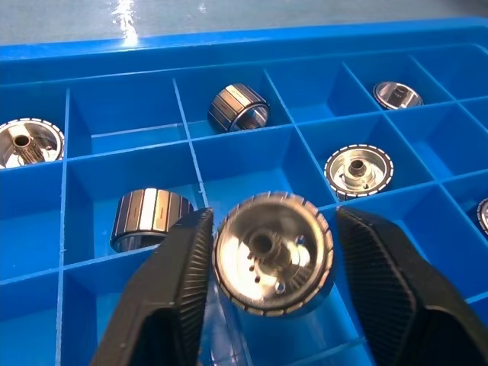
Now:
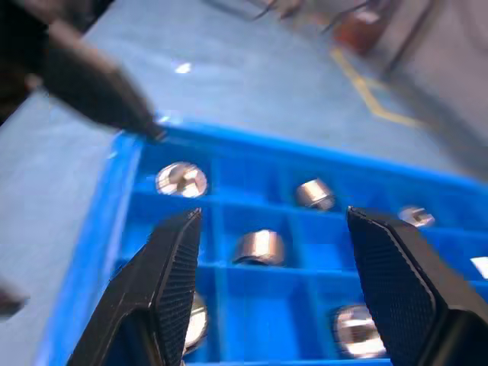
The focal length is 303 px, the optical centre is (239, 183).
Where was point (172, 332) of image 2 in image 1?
on the gripper
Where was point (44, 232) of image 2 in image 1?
out of view
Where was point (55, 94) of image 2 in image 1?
out of view
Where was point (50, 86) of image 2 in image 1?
out of view
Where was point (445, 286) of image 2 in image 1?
on the gripper
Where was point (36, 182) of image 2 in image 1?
out of view
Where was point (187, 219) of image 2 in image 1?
on the gripper
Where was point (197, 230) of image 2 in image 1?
on the gripper
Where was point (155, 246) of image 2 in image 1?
on the gripper
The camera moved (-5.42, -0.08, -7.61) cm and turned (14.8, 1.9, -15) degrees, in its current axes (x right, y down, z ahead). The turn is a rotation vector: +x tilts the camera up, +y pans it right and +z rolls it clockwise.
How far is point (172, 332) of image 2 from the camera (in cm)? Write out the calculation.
Same point in image 1: it moves with the camera, so can't triangulate
Depth ≈ 6.8 cm
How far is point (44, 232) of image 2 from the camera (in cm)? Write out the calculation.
Same point in image 1: out of view, so can't triangulate
Depth ≈ 19.3 cm
